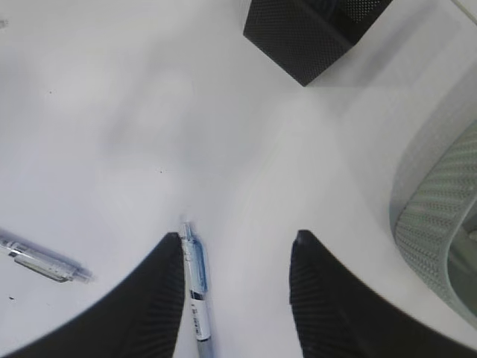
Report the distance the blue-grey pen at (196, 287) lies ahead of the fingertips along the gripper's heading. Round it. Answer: around 14 centimeters
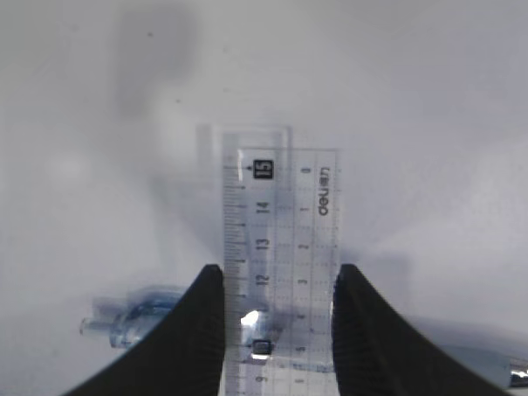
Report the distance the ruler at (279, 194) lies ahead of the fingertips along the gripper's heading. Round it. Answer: around 2 centimeters
